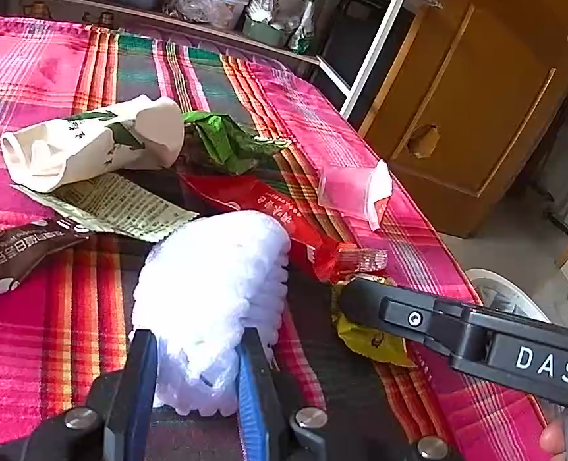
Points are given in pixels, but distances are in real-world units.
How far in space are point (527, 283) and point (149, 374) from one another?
2.041 meters

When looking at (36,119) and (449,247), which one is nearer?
(36,119)

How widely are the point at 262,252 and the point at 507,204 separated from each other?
110.25 inches

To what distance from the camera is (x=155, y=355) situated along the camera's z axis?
4.14 inches

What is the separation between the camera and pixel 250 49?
1.135 meters

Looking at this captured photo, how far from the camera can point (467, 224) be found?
1.588 metres

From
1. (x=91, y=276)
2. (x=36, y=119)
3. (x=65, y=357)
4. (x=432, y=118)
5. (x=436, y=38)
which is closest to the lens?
(x=65, y=357)

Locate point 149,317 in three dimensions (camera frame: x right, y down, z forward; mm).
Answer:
(-42, 28, 122)

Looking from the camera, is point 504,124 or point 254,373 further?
point 504,124

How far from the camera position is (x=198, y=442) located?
120mm

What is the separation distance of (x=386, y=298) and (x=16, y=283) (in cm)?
14.5

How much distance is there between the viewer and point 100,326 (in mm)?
135

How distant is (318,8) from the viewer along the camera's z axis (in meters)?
1.216

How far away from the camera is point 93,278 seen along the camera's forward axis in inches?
5.88

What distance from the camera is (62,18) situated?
0.966m

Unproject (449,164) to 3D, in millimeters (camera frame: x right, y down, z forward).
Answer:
(597, -227, 1346)

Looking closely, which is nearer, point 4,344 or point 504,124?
point 4,344

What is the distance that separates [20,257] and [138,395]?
0.088 metres

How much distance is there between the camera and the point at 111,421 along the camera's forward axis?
0.237 feet

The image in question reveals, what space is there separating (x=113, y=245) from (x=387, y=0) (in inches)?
53.45

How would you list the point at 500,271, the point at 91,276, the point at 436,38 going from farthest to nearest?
the point at 500,271 → the point at 436,38 → the point at 91,276

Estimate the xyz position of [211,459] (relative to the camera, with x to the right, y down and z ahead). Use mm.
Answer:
(-21, 76, 118)

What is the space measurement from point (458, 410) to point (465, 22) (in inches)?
45.20
